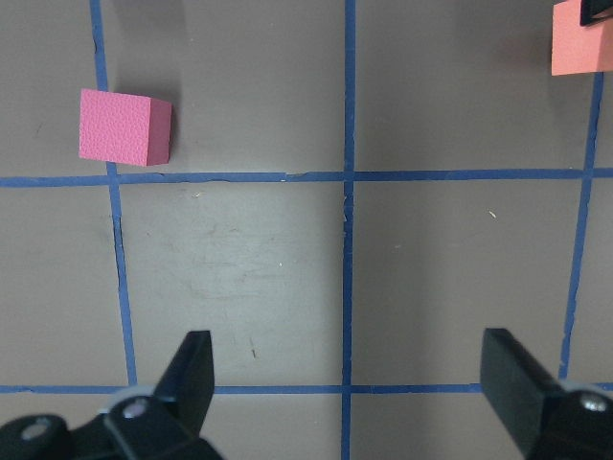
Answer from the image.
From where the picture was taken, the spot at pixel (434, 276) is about 474 mm away.
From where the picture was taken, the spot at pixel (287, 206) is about 459 mm away.
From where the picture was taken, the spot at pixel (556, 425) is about 92 mm away.
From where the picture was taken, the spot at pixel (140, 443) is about 86 mm away.
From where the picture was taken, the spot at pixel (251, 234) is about 466 mm away.
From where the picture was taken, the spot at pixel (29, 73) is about 433 mm away.
